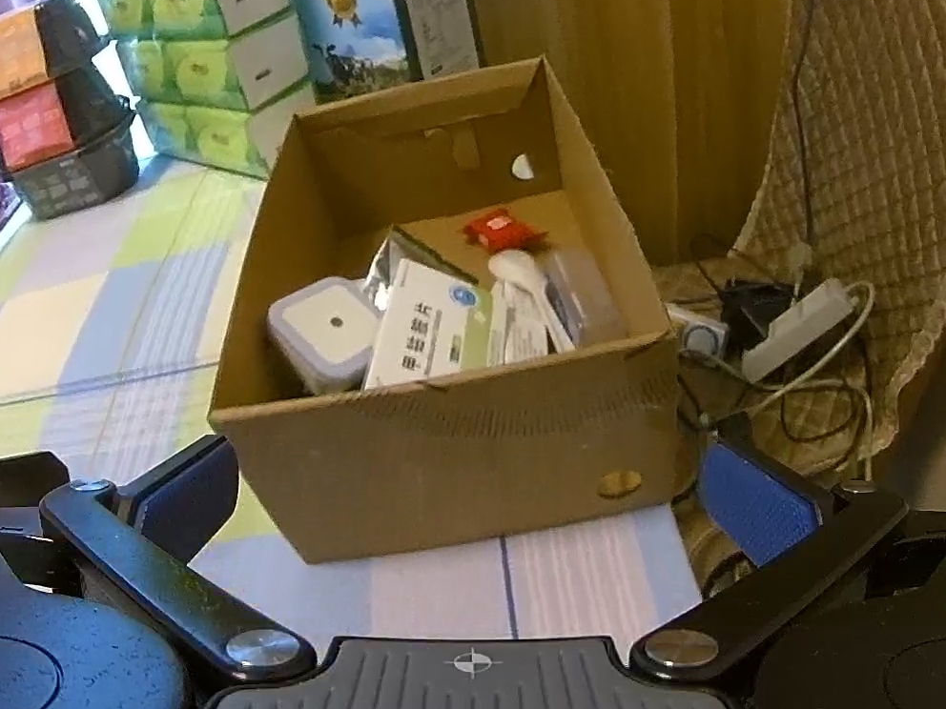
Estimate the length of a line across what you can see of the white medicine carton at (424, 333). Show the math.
True span ≈ 6.1 cm
Endpoints: (382, 321), (488, 351)
Span in pixels = √((488 - 382)² + (351 - 321)²) = 110 px
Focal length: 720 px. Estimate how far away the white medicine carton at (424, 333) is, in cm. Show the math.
Depth = focal length × true span / span in pixels = 720 × 6.1 / 110 = 39.9 cm
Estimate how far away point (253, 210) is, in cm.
71.6
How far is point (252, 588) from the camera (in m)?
0.371
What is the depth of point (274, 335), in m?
0.395
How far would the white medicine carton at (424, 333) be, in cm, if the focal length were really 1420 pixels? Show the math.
Depth = focal length × true span / span in pixels = 1420 × 6.1 / 110 = 78.7 cm
